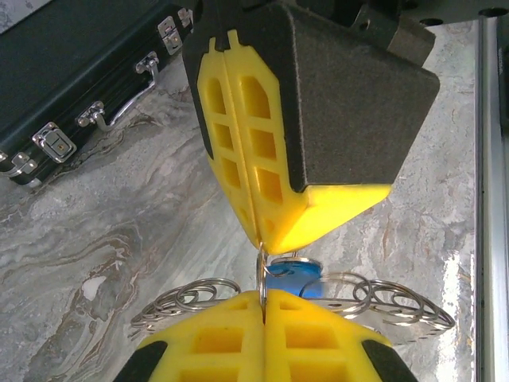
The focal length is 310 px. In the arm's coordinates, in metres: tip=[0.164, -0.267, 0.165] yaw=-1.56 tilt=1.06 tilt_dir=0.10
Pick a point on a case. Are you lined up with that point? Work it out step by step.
Case: pixel (71, 72)
Where the gripper would land if lowered vertically: (296, 364)
Offset right in the image ≈ -0.216 m
Offset up in the image ≈ 0.266 m
Image right, in the arm's axes = (cos(yaw), sin(yaw)) = (cos(-1.56), sin(-1.56)) = (0.011, -1.000)
Image up, in the arm's axes = (-sin(yaw), cos(yaw)) = (1.000, 0.011)
Move = offset right × image right + offset up × image up = -0.216 × (0.011, -1.000) + 0.266 × (1.000, 0.011) = (0.264, 0.219) m
New position = tip + move = (0.164, -0.267) + (0.264, 0.219) = (0.428, -0.048) m
Length of the move = √(0.264² + 0.219²) = 0.343 m
Lined up (within 0.02 m)? 0.343 ≥ 0.02, so no
